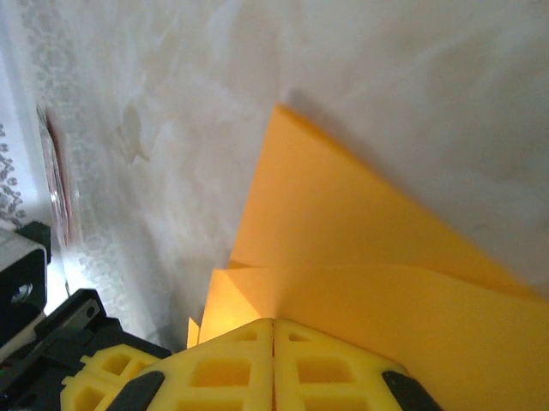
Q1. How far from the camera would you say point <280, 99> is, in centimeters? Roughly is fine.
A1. Approximately 8 centimetres.

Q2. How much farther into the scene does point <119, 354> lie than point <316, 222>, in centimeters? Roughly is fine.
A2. Approximately 8 centimetres.

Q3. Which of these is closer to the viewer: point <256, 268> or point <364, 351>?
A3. Point <364, 351>.

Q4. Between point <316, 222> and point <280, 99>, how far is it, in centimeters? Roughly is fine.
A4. Approximately 3 centimetres.

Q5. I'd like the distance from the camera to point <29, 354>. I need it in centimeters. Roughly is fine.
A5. Approximately 16 centimetres.

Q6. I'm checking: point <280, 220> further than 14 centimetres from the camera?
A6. No.

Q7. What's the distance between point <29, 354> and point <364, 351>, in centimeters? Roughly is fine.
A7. Approximately 16 centimetres.

